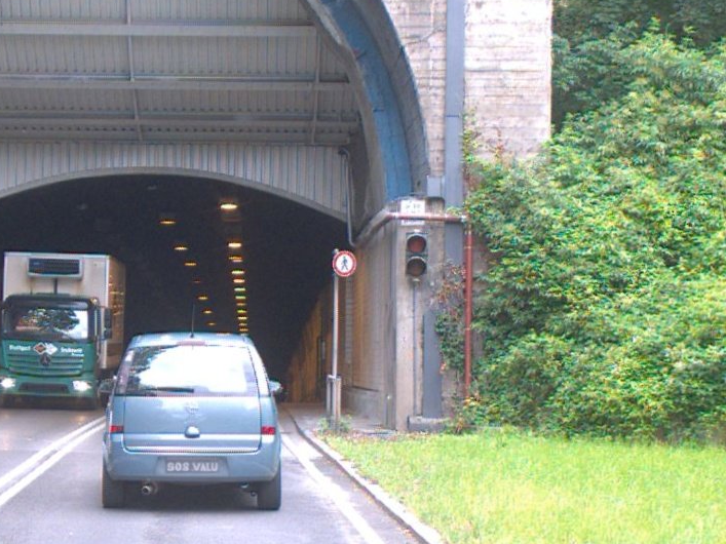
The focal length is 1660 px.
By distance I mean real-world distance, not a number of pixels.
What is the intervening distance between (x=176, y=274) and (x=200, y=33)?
39378mm

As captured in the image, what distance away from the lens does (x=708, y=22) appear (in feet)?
109

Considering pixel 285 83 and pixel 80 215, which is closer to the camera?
pixel 285 83

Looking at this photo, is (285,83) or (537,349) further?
(285,83)

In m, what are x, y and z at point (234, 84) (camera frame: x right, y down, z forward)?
(-2.72, -3.79, 35.17)

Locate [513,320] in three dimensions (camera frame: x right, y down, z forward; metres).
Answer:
(2.50, 0.78, 28.26)

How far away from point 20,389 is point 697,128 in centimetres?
1674

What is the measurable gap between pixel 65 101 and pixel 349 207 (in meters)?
7.04

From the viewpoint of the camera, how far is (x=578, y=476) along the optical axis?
54.1 feet

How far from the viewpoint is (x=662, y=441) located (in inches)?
940

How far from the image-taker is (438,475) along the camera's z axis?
17.6m

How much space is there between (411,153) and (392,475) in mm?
13981

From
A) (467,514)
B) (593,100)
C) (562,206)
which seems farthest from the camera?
(593,100)

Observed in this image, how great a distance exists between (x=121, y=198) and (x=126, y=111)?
861cm

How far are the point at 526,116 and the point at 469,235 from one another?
7.15 feet

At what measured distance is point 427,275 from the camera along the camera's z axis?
94.1 feet

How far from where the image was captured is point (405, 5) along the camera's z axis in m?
29.1

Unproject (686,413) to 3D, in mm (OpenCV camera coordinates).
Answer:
(4521, 1904, 24121)

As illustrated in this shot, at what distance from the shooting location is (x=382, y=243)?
108ft

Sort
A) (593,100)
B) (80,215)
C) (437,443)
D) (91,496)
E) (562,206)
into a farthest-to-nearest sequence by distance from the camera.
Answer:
(80,215)
(593,100)
(562,206)
(437,443)
(91,496)

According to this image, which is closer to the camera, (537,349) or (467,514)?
(467,514)

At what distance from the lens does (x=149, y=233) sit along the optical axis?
2180 inches

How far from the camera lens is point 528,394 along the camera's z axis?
89.3 feet
